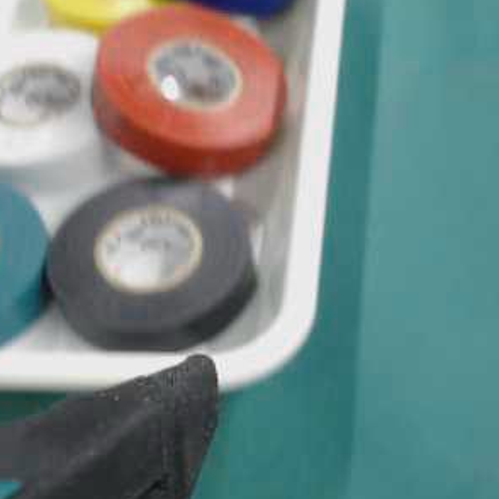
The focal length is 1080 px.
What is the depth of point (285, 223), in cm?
37.8
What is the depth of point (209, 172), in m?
0.410
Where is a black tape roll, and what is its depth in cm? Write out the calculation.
Pixel: (151, 270)
Endpoints: (48, 263), (252, 263)
Size in the image = 252 - 48 = 204 px
True size ≈ 7.1 cm
Depth = focal length · true size / size in the image = 1080 · 7.1 / 204 = 37.6 cm
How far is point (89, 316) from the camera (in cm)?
36.5
